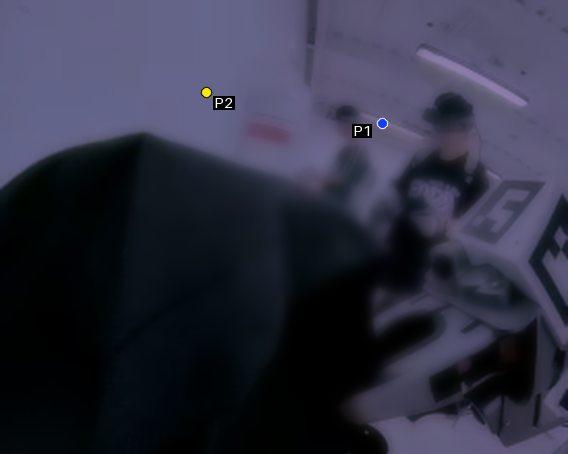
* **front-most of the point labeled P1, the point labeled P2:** the point labeled P2
